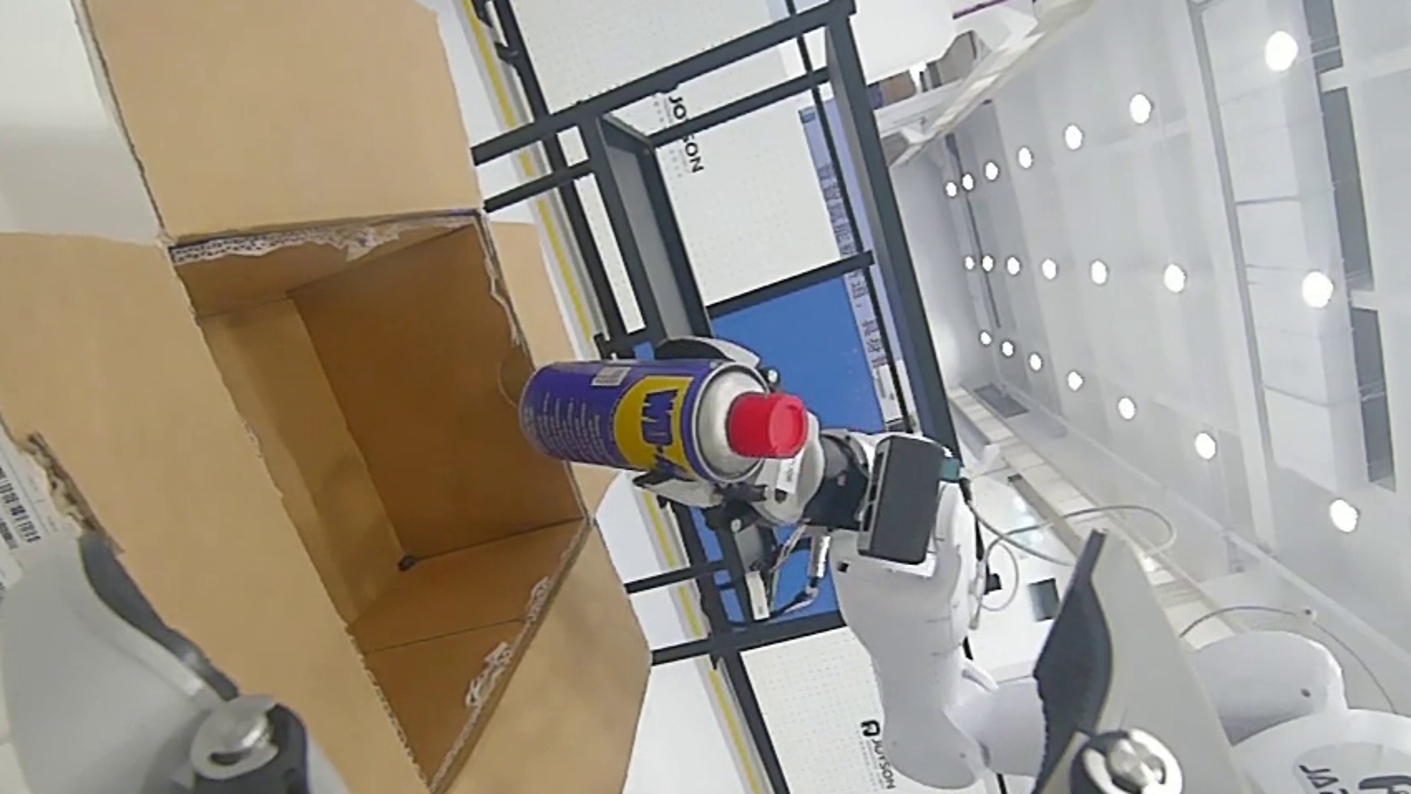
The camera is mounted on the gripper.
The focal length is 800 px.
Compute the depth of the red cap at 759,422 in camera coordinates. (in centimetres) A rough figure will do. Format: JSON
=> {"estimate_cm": 40}
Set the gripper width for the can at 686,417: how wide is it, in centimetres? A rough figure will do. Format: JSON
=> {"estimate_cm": 6}
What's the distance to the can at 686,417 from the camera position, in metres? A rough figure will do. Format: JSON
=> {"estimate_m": 0.40}
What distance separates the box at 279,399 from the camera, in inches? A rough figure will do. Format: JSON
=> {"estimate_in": 20}
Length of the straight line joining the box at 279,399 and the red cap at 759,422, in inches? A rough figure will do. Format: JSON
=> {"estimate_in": 13}
